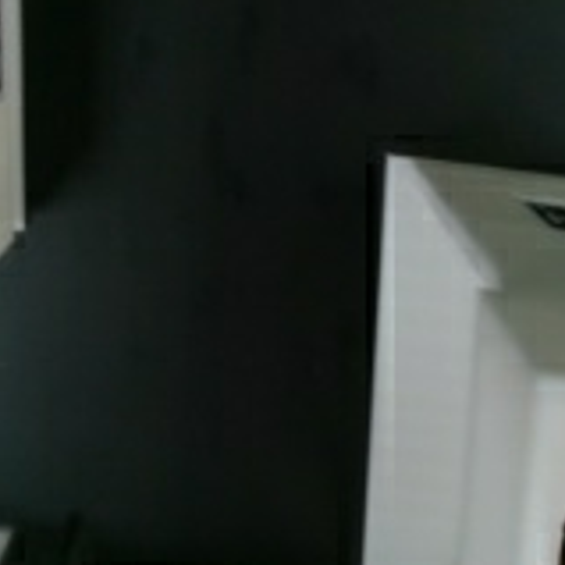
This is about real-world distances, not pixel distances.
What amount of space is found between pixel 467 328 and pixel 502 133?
4.6 cm

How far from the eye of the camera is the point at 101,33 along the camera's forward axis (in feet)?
0.670

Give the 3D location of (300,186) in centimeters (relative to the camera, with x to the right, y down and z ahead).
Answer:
(0.7, -2.1, 21.6)

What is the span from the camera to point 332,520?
24.0 cm

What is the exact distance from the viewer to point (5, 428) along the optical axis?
22.8 centimetres

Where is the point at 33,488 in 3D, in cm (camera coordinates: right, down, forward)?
(-10.2, 4.8, 23.3)

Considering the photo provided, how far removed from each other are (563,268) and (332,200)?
91 mm

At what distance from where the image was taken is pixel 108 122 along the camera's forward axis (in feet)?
0.687

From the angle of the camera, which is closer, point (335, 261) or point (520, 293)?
point (520, 293)

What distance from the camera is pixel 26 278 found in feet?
0.715

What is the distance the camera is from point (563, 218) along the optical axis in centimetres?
17.8

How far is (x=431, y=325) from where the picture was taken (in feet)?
0.745

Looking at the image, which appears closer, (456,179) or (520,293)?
(520,293)

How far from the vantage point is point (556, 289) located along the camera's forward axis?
133 mm

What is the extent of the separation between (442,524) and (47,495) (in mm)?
166

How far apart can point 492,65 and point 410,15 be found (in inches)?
1.31

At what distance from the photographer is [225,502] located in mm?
237

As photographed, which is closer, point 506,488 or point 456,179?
point 506,488

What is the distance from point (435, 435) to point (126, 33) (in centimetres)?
15.2

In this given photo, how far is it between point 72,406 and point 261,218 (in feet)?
0.287

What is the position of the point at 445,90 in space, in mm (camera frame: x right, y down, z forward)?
(62, -41, 212)
